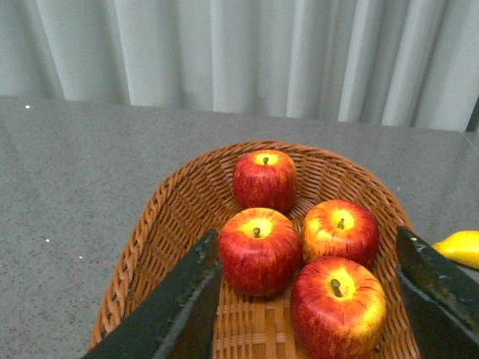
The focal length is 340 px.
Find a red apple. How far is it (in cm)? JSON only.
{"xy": [263, 173], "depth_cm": 33.6}
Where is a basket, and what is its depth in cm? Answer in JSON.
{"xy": [194, 202], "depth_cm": 36.2}
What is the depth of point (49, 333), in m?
0.269
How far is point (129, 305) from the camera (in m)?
0.230
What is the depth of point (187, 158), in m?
0.503
